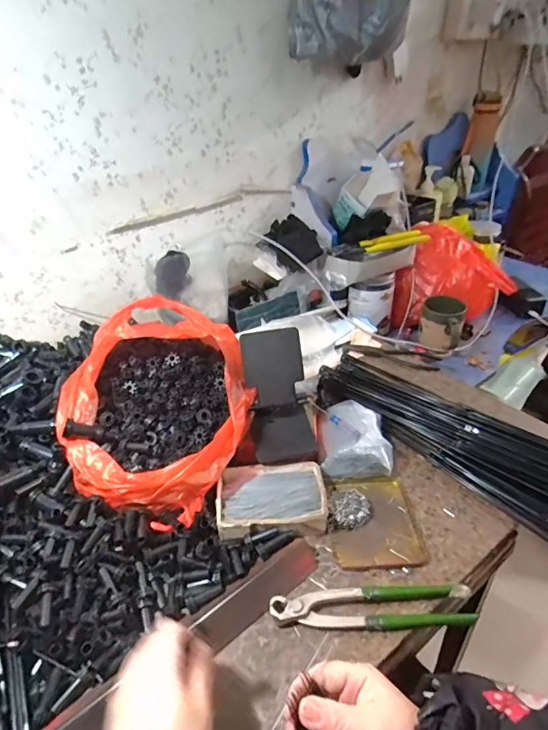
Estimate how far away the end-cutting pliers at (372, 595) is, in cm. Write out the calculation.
Edge pixels: (273, 619), (476, 615)
True size across the line of sight: about 20.2 cm
Apparent size = sqrt((476 - 273)^2 + (619 - 615)^2) = 203 px
Focal length: about 440 px
Distance from the camera = focal length * true size / apparent size = 440 * 20.2 / 203 = 43.8 cm
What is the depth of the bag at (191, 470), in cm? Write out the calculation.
Edge pixels: (205, 315), (109, 506)
True size across the line of sight: about 26.6 cm
Apparent size = sqrt((205 - 109)^2 + (506 - 315)^2) = 214 px
Distance from the camera = focal length * true size / apparent size = 440 * 26.6 / 214 = 54.7 cm
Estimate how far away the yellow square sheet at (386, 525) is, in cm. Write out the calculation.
Edge pixels: (328, 538), (423, 538)
True size across the line of sight: about 11.4 cm
Apparent size = 423 - 328 = 95 px
Distance from the camera = focal length * true size / apparent size = 440 * 11.4 / 95 = 52.8 cm
